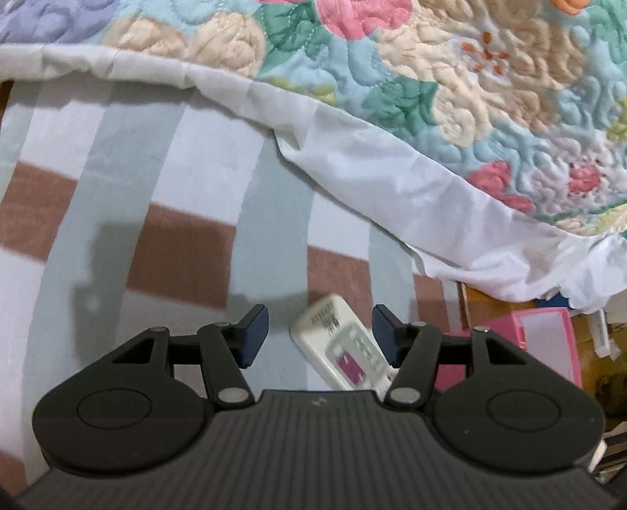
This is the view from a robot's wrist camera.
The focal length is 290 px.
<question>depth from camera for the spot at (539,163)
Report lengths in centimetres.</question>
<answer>around 21.2 centimetres</answer>
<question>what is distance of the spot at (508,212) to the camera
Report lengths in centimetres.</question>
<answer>around 27.6 centimetres</answer>
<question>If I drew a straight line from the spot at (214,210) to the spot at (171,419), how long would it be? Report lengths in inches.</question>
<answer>around 7.3 inches</answer>
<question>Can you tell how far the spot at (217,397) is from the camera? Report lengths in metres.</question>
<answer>around 0.059 metres</answer>
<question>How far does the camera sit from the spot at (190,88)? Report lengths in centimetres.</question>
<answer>around 18.0 centimetres</answer>
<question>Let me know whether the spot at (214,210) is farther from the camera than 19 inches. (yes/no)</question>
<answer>no</answer>
